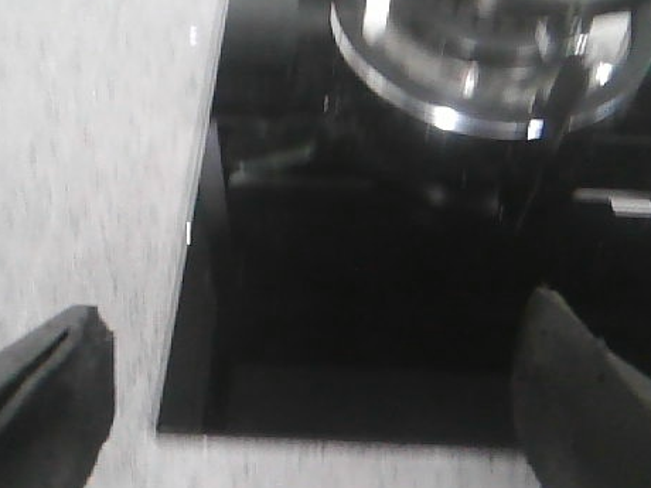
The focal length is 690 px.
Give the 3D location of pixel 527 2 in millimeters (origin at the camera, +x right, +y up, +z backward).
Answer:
(82, 98, -278)

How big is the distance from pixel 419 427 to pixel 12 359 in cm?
19.8

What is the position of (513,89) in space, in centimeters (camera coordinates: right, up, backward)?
(9.5, 7.8, -34.6)

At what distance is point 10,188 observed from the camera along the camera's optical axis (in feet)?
1.05

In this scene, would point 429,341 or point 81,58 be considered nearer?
point 429,341

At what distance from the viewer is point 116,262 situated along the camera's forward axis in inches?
11.84

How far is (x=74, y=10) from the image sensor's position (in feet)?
1.27

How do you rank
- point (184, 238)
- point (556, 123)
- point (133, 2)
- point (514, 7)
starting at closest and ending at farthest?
point (514, 7) < point (184, 238) < point (556, 123) < point (133, 2)

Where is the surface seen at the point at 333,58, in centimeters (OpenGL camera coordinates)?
(0.4, 10.0, -37.1)

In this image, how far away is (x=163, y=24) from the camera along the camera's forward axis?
38.4 cm

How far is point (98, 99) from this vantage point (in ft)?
1.15

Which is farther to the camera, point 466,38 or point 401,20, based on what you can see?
point 401,20

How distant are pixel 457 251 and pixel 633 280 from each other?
0.248 feet

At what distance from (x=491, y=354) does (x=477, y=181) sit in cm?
8.7

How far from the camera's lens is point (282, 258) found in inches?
11.89

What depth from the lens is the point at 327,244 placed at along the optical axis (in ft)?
1.01

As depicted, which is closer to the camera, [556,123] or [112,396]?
[112,396]

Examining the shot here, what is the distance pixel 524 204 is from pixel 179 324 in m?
0.16

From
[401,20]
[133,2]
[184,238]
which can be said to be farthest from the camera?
[133,2]

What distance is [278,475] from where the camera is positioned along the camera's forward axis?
25.5 cm

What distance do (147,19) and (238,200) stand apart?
5.50 inches

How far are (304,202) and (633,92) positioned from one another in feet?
0.61

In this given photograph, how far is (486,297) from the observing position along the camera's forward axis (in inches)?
11.59
